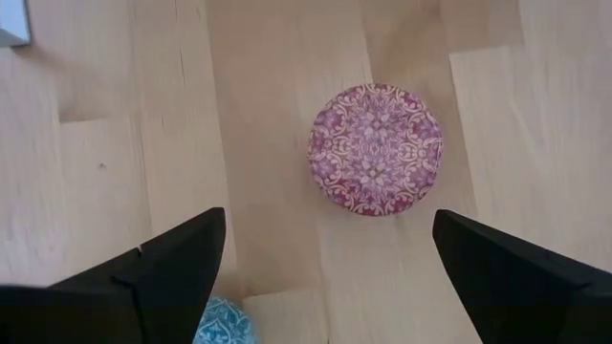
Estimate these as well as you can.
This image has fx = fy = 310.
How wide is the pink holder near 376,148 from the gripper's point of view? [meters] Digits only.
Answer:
0.060
